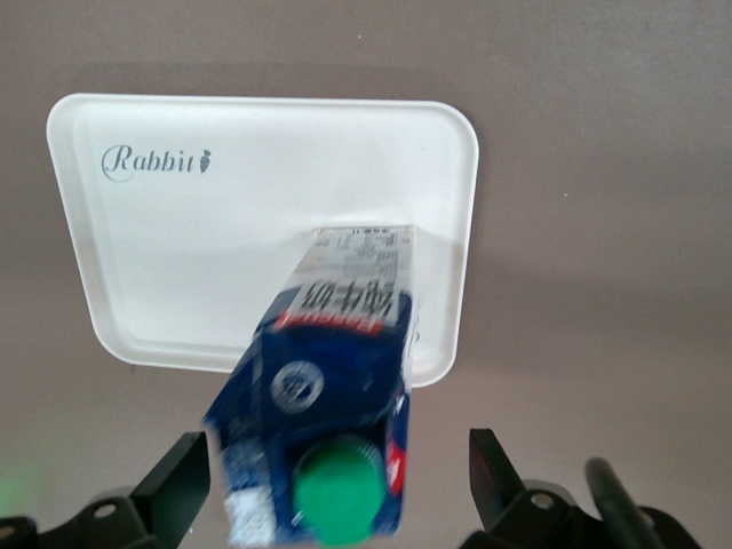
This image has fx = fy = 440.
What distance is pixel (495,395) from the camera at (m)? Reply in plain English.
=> Pixel (495,395) sits 0.375 metres from the camera.
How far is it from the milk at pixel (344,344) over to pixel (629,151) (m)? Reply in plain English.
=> distance from the milk at pixel (344,344) to pixel (629,151) is roughly 0.242 metres
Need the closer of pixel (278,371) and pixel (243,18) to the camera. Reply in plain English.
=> Of pixel (278,371) and pixel (243,18), the camera is closer to pixel (278,371).
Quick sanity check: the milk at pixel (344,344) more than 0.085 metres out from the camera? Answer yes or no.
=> yes
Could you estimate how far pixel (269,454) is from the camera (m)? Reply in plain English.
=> In this image, the depth of pixel (269,454) is roughly 0.150 metres.
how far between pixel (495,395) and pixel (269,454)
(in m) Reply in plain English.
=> Pixel (495,395) and pixel (269,454) sit about 0.269 metres from each other.
